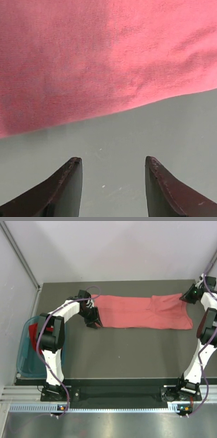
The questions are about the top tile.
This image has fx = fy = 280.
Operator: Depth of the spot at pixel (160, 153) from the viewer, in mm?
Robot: I'd say 232 mm.
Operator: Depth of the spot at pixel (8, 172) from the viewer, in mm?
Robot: I'd say 161 mm.
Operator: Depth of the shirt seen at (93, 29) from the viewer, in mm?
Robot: I'd say 127 mm.
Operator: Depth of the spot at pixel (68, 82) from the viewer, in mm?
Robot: I'd say 133 mm.
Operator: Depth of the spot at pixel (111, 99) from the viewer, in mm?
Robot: I'd say 148 mm.
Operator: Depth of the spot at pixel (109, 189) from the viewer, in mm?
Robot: I'd say 228 mm.
